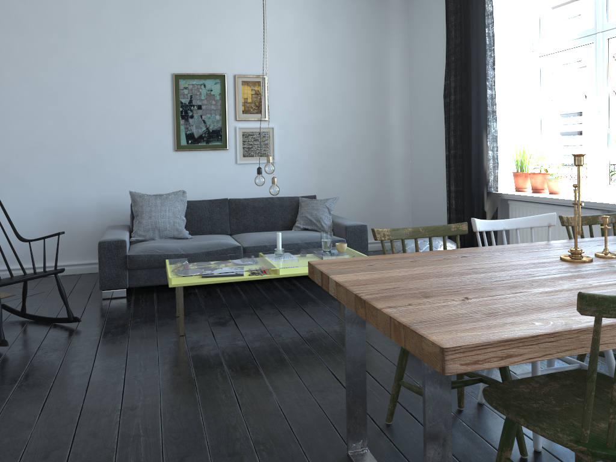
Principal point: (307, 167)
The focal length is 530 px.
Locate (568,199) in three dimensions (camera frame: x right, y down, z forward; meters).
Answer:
(1.94, 0.23, 3.94)

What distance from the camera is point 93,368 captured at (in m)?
2.89

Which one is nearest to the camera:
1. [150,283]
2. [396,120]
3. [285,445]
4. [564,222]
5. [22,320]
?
[285,445]

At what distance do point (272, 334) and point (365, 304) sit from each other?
1.99 meters

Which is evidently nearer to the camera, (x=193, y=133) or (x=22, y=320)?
(x=22, y=320)

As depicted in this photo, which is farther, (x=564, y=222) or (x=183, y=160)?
(x=183, y=160)

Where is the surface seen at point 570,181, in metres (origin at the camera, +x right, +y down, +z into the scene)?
(2.28, 0.12, 4.60)

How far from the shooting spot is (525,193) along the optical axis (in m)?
4.58

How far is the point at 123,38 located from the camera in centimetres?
541

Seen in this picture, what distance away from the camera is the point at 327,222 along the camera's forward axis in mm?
5258

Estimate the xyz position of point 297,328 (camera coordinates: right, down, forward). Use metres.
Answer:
(-0.07, 1.06, 3.50)

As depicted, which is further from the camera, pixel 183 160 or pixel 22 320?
pixel 183 160

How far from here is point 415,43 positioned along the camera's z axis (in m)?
6.18

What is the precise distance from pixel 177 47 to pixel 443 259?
428cm

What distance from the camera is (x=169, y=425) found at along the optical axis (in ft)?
7.41

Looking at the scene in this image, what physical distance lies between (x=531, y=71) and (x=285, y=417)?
401 cm

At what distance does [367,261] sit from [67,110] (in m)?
4.23

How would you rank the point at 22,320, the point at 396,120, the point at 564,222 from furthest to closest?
1. the point at 396,120
2. the point at 22,320
3. the point at 564,222

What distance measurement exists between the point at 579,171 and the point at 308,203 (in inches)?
141

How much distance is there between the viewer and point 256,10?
5.80 meters

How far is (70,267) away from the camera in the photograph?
5280mm

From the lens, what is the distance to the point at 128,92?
5.43 metres

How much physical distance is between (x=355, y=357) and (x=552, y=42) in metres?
3.86
